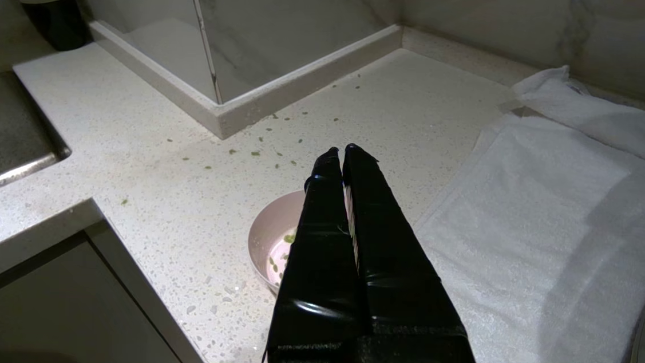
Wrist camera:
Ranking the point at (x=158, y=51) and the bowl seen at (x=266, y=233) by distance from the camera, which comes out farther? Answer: The point at (x=158, y=51)
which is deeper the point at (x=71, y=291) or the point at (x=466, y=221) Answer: The point at (x=71, y=291)
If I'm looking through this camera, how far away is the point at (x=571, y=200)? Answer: Around 40.9 centimetres
